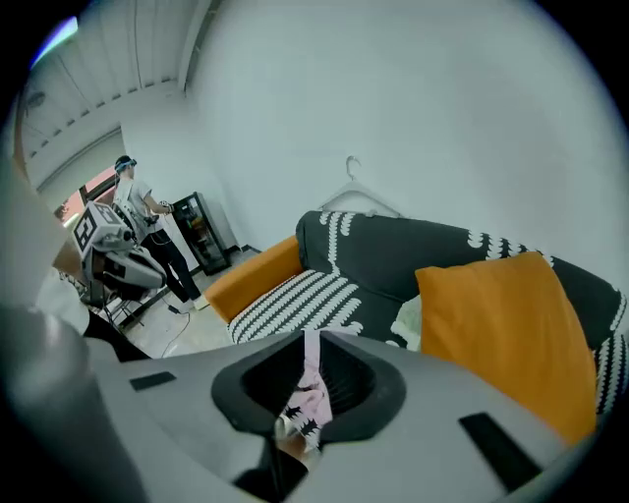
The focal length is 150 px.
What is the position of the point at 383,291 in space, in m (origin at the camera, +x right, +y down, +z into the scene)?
(0.261, 0.144, 0.522)

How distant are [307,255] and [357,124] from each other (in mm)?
637

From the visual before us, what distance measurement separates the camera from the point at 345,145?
47.2 centimetres

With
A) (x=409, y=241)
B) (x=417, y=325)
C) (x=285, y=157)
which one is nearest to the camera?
(x=417, y=325)

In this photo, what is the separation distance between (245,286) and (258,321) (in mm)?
179

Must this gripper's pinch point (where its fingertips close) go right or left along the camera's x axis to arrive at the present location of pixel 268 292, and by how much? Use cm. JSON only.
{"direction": "left", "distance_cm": 22.0}

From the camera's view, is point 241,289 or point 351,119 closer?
point 351,119

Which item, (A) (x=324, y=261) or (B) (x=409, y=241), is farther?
(A) (x=324, y=261)

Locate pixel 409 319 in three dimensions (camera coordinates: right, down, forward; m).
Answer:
(0.265, 0.186, 0.354)

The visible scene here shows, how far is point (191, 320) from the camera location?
109.2 cm

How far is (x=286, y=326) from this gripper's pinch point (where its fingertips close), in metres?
0.449

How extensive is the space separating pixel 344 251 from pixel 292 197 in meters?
0.433

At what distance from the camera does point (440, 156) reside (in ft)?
0.939

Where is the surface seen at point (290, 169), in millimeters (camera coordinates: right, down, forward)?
(-127, -442, 717)

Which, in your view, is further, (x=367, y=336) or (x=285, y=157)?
(x=285, y=157)

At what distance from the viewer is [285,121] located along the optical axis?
0.572 metres

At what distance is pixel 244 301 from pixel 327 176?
0.678 metres

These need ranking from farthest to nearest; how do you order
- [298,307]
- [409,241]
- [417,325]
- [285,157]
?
[285,157], [298,307], [409,241], [417,325]

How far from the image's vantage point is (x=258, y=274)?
2.205 ft

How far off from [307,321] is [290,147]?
0.786m

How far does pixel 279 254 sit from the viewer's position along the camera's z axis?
0.731 meters

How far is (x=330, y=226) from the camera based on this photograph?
2.122 feet

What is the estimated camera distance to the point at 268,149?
2.472 ft

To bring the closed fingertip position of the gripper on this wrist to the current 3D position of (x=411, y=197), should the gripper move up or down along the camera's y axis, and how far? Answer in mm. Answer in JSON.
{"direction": "up", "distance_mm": 229}

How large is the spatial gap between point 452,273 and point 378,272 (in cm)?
27.9

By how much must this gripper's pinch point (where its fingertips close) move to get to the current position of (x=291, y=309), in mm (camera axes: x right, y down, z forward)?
(-84, 170, 452)

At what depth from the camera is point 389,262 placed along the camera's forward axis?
0.482 meters
